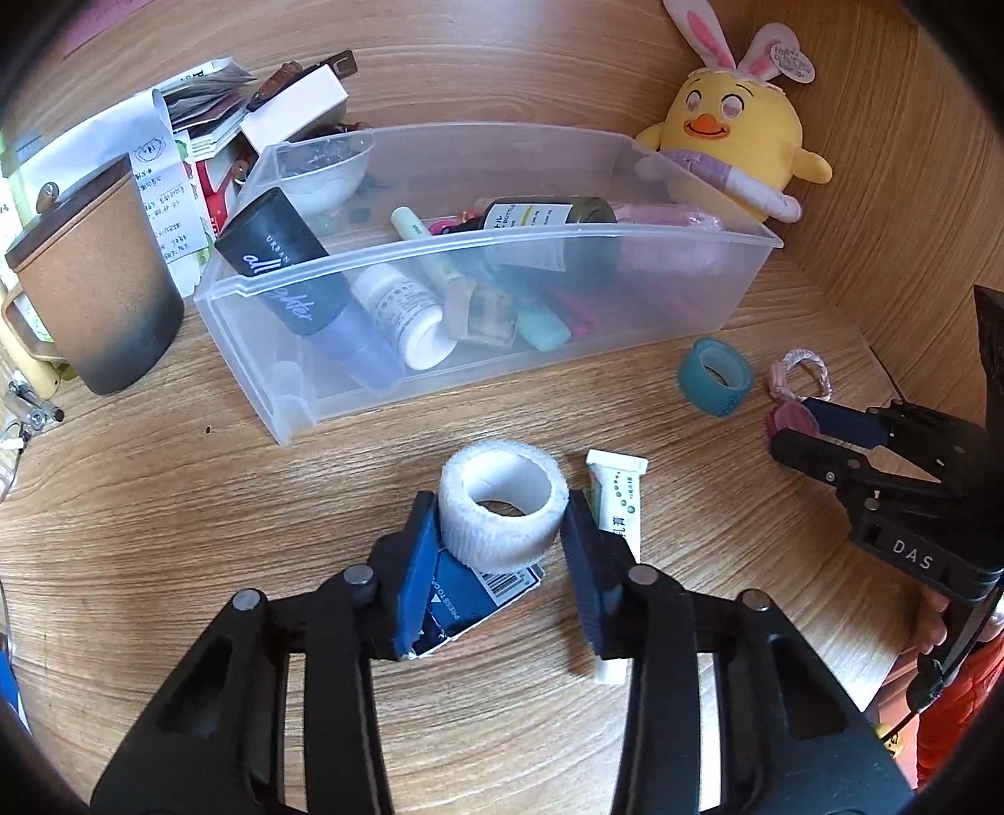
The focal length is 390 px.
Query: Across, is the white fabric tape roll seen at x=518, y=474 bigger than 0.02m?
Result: yes
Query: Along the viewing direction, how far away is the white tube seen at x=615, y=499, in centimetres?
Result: 12.9cm
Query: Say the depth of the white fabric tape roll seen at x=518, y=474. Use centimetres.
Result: 12.4cm
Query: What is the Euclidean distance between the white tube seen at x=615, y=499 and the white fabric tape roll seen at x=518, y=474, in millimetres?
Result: 37mm
